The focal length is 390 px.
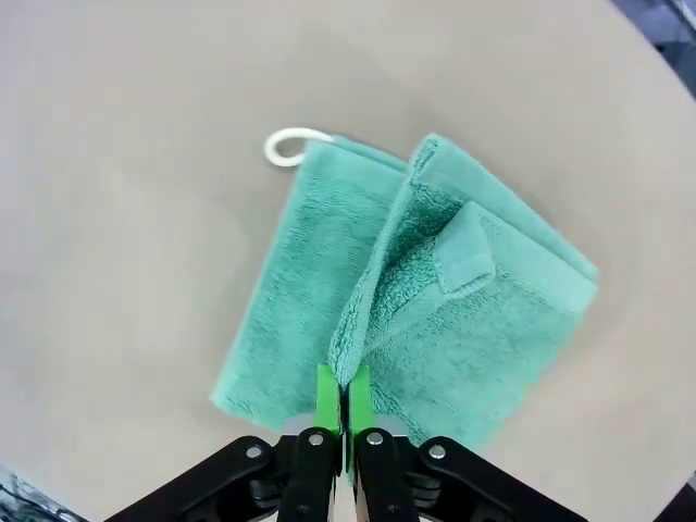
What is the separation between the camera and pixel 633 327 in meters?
0.247

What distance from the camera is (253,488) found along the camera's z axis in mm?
86

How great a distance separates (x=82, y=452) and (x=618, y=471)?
508mm

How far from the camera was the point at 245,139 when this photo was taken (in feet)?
0.629

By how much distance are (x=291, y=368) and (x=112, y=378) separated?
5.20 inches

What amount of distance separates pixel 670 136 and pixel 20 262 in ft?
1.533

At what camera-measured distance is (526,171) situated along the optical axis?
0.680 ft

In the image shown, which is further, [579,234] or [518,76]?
[579,234]

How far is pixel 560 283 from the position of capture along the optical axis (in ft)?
0.617

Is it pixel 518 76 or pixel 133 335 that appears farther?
pixel 133 335

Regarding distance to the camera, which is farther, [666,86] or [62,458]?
[62,458]

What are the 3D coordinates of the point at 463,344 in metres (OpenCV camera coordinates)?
(0.061, 0.040, 0.200)

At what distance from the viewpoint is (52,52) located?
16.2 centimetres

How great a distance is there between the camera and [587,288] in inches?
7.53

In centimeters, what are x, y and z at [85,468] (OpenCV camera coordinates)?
(-22.5, 16.9, 24.9)

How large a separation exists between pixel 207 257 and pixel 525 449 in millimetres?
274

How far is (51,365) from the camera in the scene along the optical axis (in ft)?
0.720

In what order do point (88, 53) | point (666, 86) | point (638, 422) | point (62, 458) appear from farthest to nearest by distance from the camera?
point (638, 422), point (62, 458), point (666, 86), point (88, 53)

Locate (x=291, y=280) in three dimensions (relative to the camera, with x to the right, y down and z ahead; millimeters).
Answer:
(-29, 5, 198)

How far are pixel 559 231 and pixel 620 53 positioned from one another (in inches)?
5.31

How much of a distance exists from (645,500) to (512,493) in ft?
1.653

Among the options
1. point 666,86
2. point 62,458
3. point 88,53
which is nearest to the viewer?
point 88,53

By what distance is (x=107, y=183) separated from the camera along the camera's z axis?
0.625 feet
